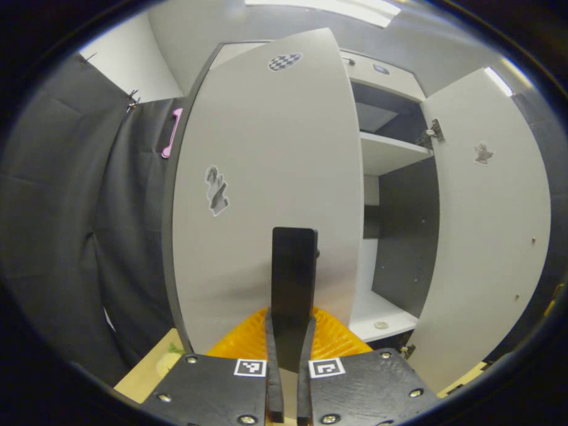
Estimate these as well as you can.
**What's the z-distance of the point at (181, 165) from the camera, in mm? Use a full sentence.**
In this image, the depth of the point at (181, 165) is roughly 117 millimetres.

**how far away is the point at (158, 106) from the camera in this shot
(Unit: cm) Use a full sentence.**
From where the picture was taken, the point at (158, 106) is about 34.5 centimetres away.

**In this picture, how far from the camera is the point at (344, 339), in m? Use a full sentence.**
In this image, the depth of the point at (344, 339) is roughly 0.083 metres.

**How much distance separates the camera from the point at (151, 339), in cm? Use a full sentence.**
The camera sees the point at (151, 339) at a depth of 29.8 centimetres.

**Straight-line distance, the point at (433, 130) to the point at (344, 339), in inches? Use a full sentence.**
The point at (433, 130) and the point at (344, 339) are 8.7 inches apart.

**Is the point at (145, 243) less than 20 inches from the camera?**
yep

